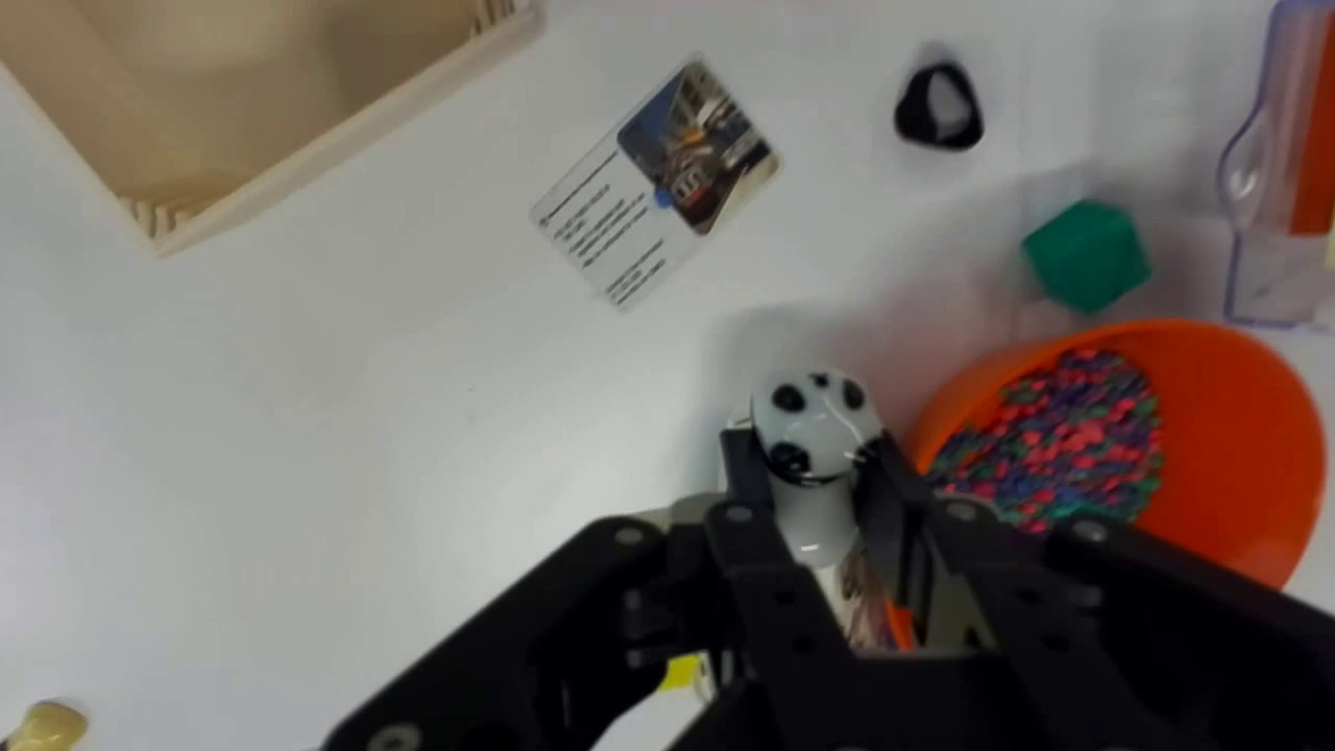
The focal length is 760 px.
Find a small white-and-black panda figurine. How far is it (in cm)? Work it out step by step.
Pixel: (814, 413)
Edges: (804, 372), (848, 551)
Apparent span = sqrt((848 - 804)^2 + (551 - 372)^2) = 184 px
True span: about 4.0 cm
Distance = focal length * true span / apparent span = 760 * 4.0 / 184 = 16.5 cm
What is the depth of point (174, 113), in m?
0.261
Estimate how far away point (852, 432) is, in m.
0.160
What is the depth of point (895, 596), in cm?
14.2
